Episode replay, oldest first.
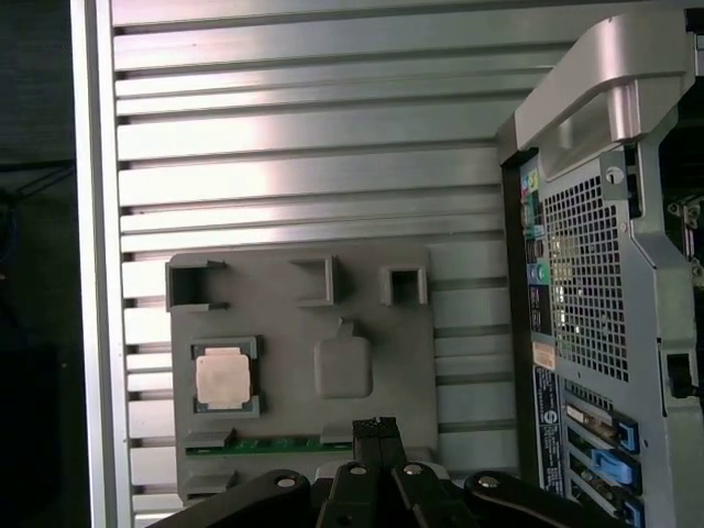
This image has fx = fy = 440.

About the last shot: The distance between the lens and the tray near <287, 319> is 0.363 meters.
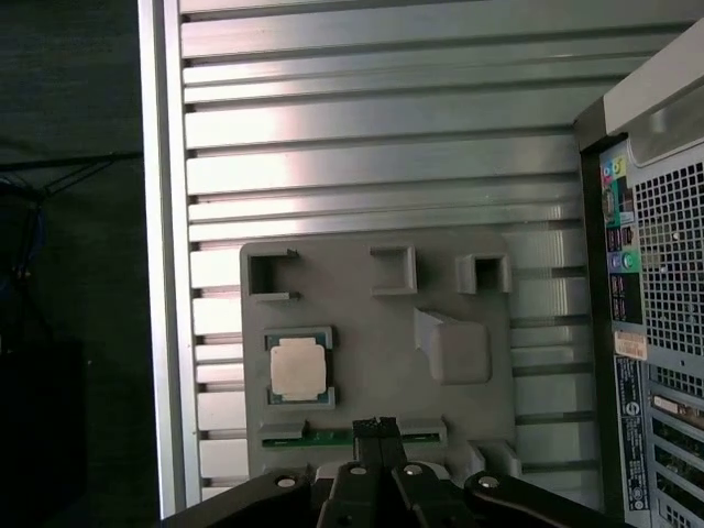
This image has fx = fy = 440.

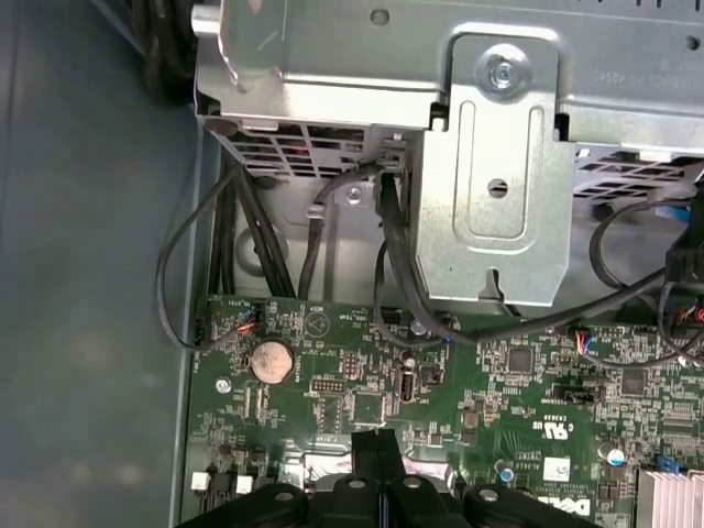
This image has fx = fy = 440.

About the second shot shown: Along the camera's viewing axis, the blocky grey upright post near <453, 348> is 0.216 meters out.
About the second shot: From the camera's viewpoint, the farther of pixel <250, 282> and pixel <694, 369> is pixel <250, 282>.
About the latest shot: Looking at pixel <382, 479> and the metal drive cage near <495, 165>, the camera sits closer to pixel <382, 479>.
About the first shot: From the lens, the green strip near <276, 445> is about 0.342 meters away.
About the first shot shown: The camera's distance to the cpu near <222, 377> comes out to 0.347 meters.
